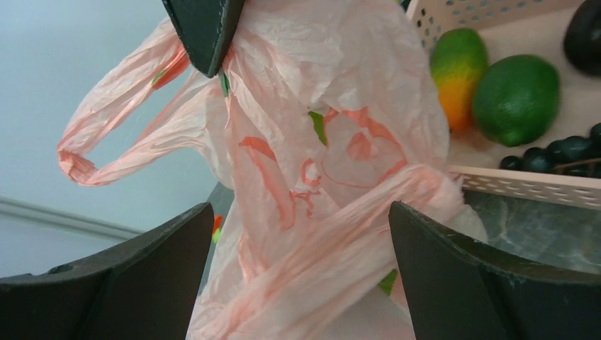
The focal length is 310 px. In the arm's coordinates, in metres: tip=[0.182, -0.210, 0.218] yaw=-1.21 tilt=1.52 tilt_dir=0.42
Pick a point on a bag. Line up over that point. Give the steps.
Bag: pixel (290, 120)
Where the gripper would land: (339, 225)
Error right in the image: about 0.008 m (measured parallel to the ground, though from here the point appears left of the landing spot)
Error up in the image: about 0.044 m
Image right, in the arm's axes = (cos(yaw), sin(yaw)) = (cos(-1.21), sin(-1.21)) = (0.353, -0.936)
Image up, in the arm's axes = (-sin(yaw), cos(yaw)) = (0.936, 0.353)
Move = error right * image right + error up * image up = 0.008 * (0.353, -0.936) + 0.044 * (0.936, 0.353) = (0.044, 0.008) m
Target = tip + move = (0.182, -0.210) + (0.044, 0.008) = (0.226, -0.202) m
Distance to move = sqrt(0.044^2 + 0.008^2) = 0.045 m
Lined up before the move (within 0.02 m)? 0.045 >= 0.02, so no
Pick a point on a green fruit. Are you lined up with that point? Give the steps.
Green fruit: pixel (516, 98)
Where the gripper would land: (339, 225)
Error right in the image: about 0.092 m
Error up in the image: about 0.111 m
Image right, in the arm's axes = (cos(yaw), sin(yaw)) = (cos(-1.21), sin(-1.21)) = (0.353, -0.936)
Image up, in the arm's axes = (-sin(yaw), cos(yaw)) = (0.936, 0.353)
Move = error right * image right + error up * image up = 0.092 * (0.353, -0.936) + 0.111 * (0.936, 0.353) = (0.136, -0.047) m
Target = tip + move = (0.182, -0.210) + (0.136, -0.047) = (0.318, -0.257) m
Distance to move = sqrt(0.136^2 + (-0.047)^2) = 0.144 m
Lined up (within 0.02 m)? 0.144 >= 0.02, so no
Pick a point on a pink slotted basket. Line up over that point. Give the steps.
Pink slotted basket: pixel (520, 26)
Where the gripper would land: (339, 225)
Error right in the image: about 0.125 m
Error up in the image: about 0.232 m
Image right, in the arm's axes = (cos(yaw), sin(yaw)) = (cos(-1.21), sin(-1.21)) = (0.353, -0.936)
Image up, in the arm's axes = (-sin(yaw), cos(yaw)) = (0.936, 0.353)
Move = error right * image right + error up * image up = 0.125 * (0.353, -0.936) + 0.232 * (0.936, 0.353) = (0.261, -0.035) m
Target = tip + move = (0.182, -0.210) + (0.261, -0.035) = (0.443, -0.245) m
Distance to move = sqrt(0.261^2 + (-0.035)^2) = 0.263 m
Lined up before the move (within 0.02 m)? 0.263 >= 0.02, so no
